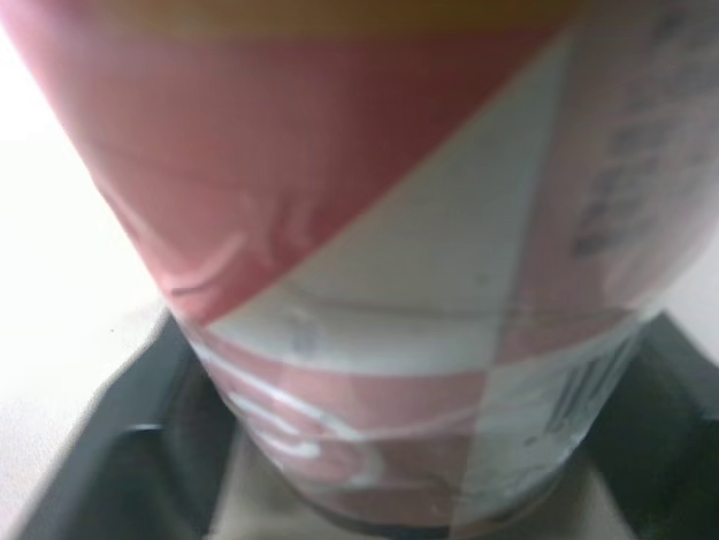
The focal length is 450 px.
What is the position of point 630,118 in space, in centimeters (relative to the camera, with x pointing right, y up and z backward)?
(2.7, 1.5, -4.5)

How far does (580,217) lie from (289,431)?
0.044m

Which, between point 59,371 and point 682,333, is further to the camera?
point 59,371

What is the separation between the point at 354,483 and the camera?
6.1cm

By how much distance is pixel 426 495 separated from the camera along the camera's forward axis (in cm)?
6.1

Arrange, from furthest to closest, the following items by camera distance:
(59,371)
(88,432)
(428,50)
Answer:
(59,371)
(88,432)
(428,50)

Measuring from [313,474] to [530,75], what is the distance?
0.183 feet

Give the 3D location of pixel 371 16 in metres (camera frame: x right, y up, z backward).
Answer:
(0.001, 0.021, -0.037)

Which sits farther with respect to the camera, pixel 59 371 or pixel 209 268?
pixel 59 371

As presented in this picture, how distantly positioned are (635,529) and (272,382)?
5.5 cm

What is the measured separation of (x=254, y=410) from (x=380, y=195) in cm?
3.5

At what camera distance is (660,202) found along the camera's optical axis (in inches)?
2.14

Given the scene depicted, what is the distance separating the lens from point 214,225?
0.051 meters

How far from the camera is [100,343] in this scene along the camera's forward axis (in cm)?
11.5

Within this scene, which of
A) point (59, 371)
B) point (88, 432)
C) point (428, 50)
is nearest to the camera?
point (428, 50)

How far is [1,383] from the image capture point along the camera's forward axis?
10.9 cm

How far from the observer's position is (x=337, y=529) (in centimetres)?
7.0

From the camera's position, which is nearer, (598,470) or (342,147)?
(342,147)

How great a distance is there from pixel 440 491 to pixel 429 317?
26 mm

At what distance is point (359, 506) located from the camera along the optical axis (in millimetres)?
64

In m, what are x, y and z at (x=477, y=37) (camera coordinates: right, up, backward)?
(0.010, 0.020, -0.038)

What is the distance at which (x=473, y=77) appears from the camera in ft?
0.131

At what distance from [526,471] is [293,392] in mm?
34
